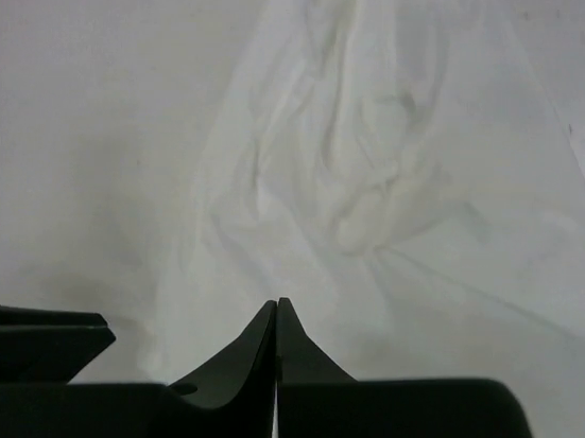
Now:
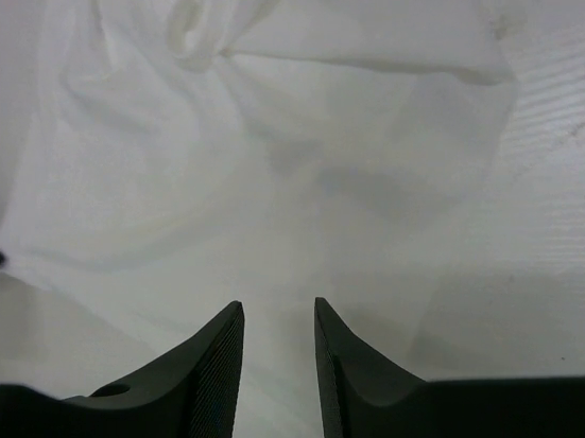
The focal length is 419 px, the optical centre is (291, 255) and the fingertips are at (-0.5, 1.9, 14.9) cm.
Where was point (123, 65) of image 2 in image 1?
[271, 218]
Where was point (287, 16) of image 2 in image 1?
[438, 240]
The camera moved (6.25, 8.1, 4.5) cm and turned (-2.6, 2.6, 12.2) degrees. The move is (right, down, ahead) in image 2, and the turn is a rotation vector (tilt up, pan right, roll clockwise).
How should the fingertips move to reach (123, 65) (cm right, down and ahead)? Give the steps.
Match in image 1: (271, 218)
Lens distortion: small
Without the rotation = (271, 218) rotated by (2.6, -2.6, -12.2) degrees = (242, 206)
Parallax in y = 206 - 65 = 141 px
Pixels from centre = 206 - 255 = -49 px
Depth = (focal length * move down - pixels from centre * move ahead) / parallax = (419 * 8.1 - (-49) * 4.5) / 141 = (3393.9 - (-220.5)) / 141 = 3614.4 / 141 = 25.6 cm
Right of the camera ~ -10.4 cm
Down from the camera ~ -11.8 cm
Offset = (right, down, depth) - fingertips = (-10.4, -11.8, 25.6) - (-0.5, 1.9, 14.9) = (-9.9, -13.7, 10.7) cm
Between the fingers? no
